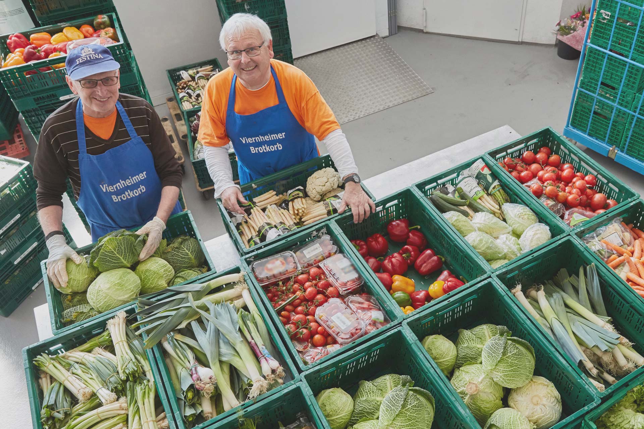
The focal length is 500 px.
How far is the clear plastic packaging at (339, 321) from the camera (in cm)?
255.7
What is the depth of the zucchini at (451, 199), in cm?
318.2
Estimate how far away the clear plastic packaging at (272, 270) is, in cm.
284.0
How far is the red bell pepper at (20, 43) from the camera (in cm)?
485.2
